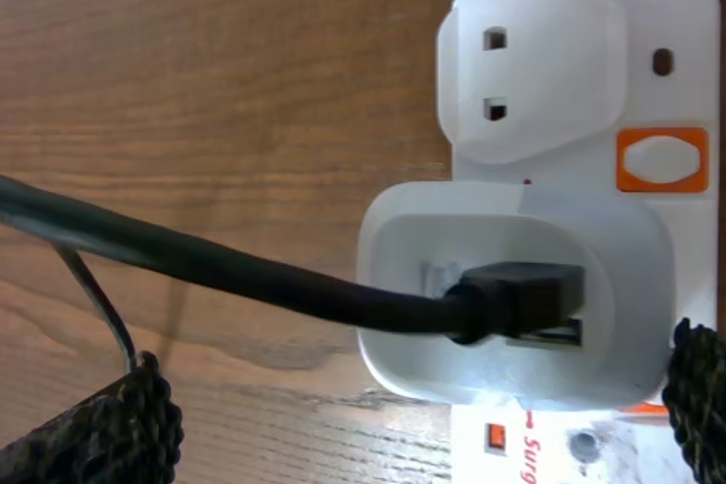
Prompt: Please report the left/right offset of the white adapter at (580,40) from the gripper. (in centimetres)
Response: right by 4.3 centimetres

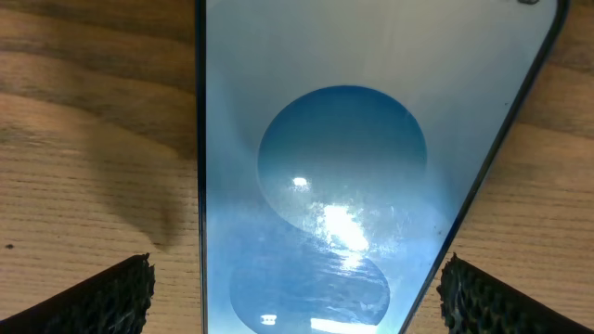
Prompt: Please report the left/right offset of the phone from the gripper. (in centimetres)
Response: right by 1.8 centimetres

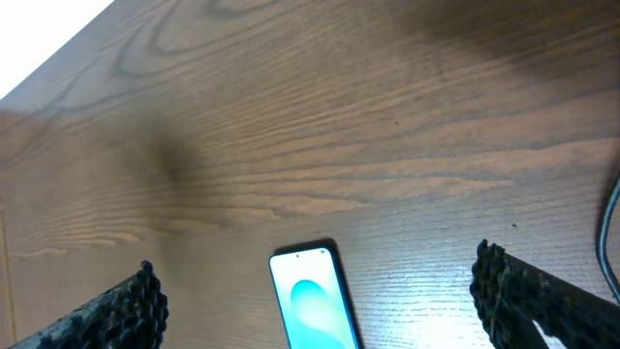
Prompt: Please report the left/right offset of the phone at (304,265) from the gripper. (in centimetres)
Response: left by 0.3 centimetres

